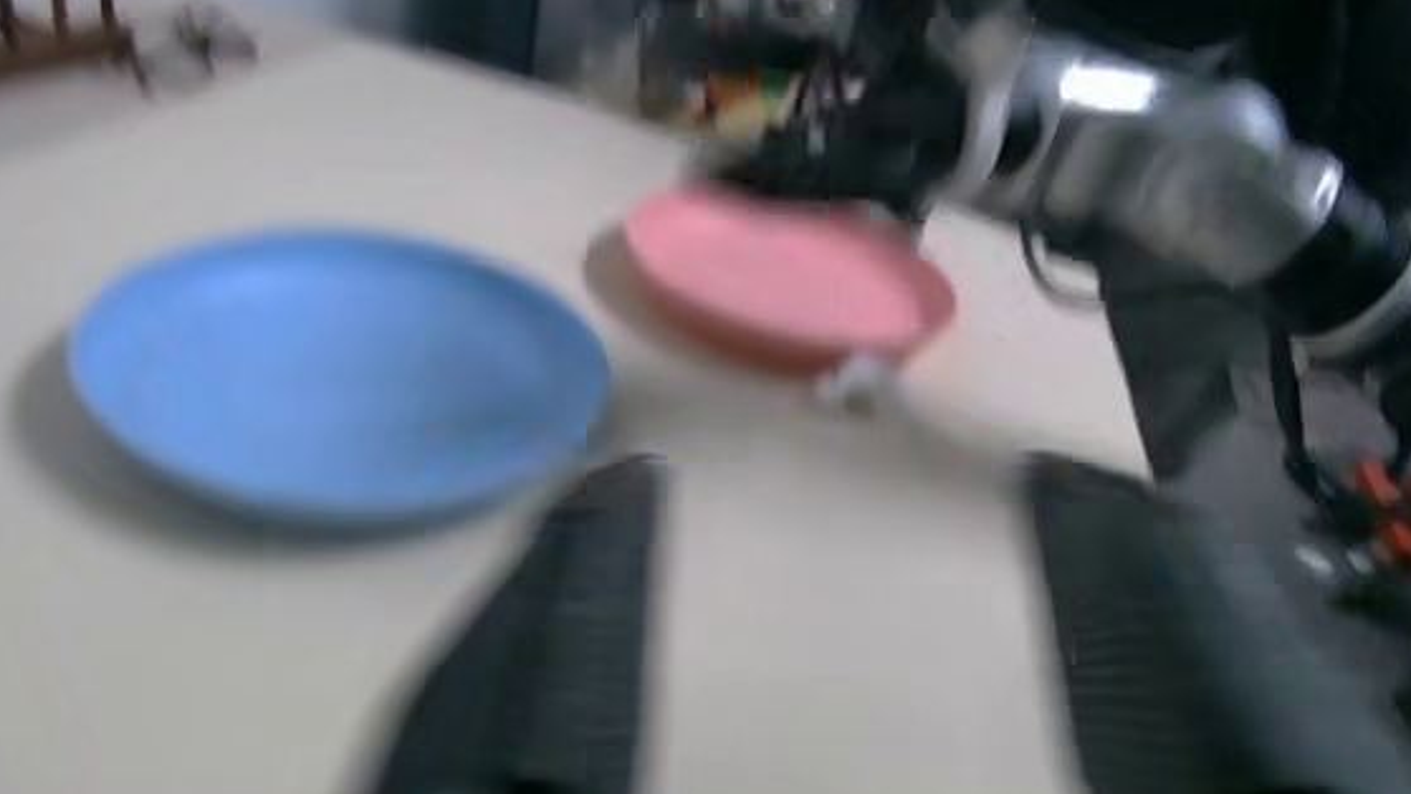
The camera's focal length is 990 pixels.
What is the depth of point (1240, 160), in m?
0.36
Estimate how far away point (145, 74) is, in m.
0.61
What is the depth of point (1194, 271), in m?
0.40
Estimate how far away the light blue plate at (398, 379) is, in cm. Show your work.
Actual size ≈ 18.7 cm
Edges: (72, 379), (608, 379)
Apparent size = 608 - 72 = 536 px
Depth = focal length · actual size / apparent size = 990 · 18.7 / 536 = 34.5 cm
